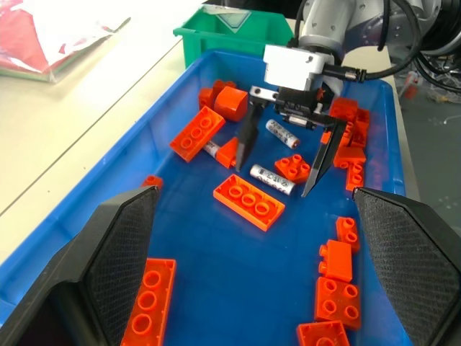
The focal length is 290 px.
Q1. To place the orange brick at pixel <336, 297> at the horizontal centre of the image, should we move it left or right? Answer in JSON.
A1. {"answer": "left"}

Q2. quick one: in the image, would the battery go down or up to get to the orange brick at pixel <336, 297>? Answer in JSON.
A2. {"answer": "down"}

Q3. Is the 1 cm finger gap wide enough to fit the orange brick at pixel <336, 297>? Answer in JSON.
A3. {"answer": false}

